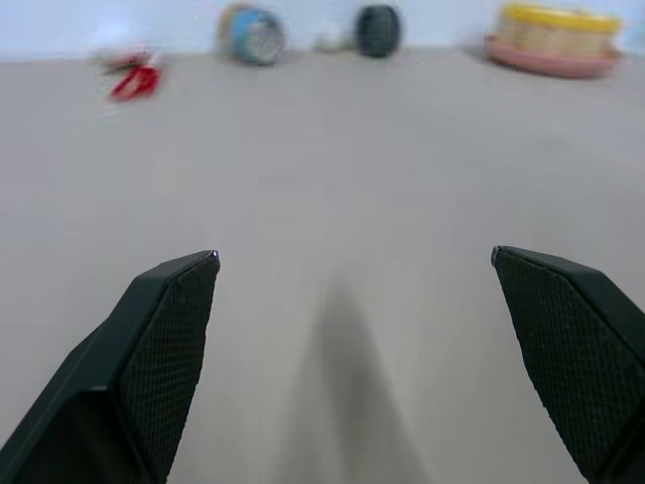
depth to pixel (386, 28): 54.9 centimeters
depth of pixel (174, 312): 7.3 centimeters
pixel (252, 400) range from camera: 13.2 centimeters
